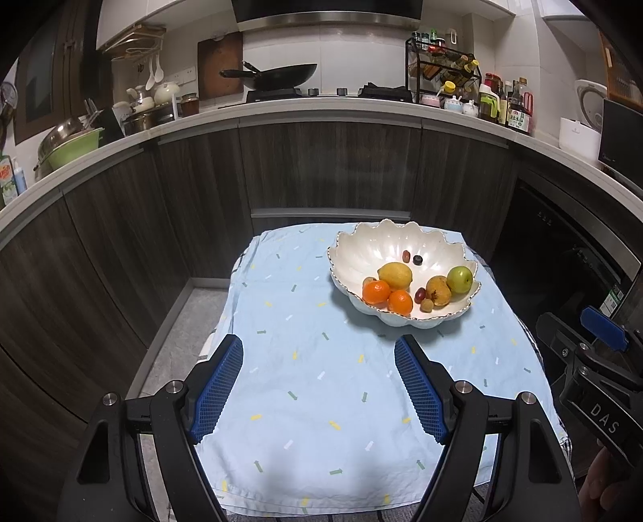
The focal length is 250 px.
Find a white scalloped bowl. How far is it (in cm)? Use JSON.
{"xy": [358, 254], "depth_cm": 49.8}
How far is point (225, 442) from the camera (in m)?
0.234
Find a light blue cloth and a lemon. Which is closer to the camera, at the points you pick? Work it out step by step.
Light blue cloth: at (320, 378), depth ≈ 31.4 cm
Lemon: at (396, 274), depth ≈ 40.4 cm
Compare the depths: 31.4 < 40.4
Closer: light blue cloth
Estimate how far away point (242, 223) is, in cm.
89.3
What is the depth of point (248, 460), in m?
0.219
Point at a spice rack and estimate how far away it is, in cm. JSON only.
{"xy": [418, 71], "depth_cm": 73.0}
